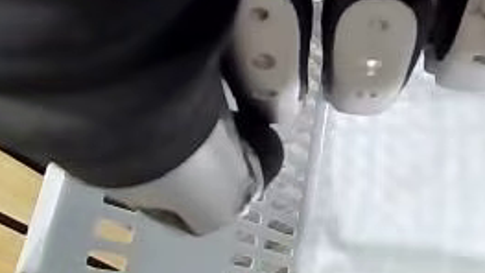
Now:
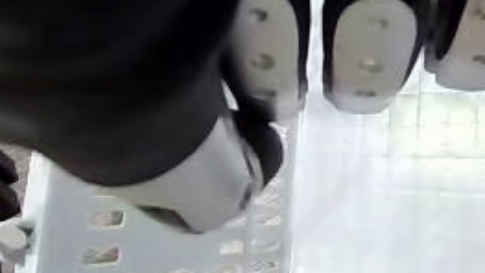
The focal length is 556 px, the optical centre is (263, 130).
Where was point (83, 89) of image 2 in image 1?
on the gripper
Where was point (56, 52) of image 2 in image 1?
on the gripper
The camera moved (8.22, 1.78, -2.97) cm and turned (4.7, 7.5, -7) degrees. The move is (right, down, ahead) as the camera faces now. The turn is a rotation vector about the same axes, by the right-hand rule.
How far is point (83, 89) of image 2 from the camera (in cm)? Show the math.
Match in image 1: it moves with the camera, so can't triangulate
Depth by eye ~ 7.2 cm
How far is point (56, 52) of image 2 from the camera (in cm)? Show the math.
Match in image 1: it moves with the camera, so can't triangulate
Depth by eye ~ 6.3 cm
